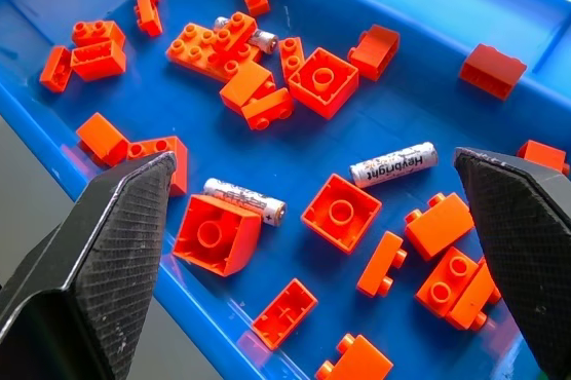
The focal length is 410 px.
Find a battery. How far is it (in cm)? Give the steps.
Pixel: (416, 158)
Edge pixels: (352, 178), (435, 152)
Size in pixels = sqrt((435 - 352)^2 + (178 - 152)^2) = 87 px
True size: about 4.5 cm
Depth = focal length * true size / size in pixels = 410 * 4.5 / 87 = 21.2 cm
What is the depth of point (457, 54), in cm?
24.5
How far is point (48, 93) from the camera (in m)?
0.285
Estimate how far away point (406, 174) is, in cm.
21.2
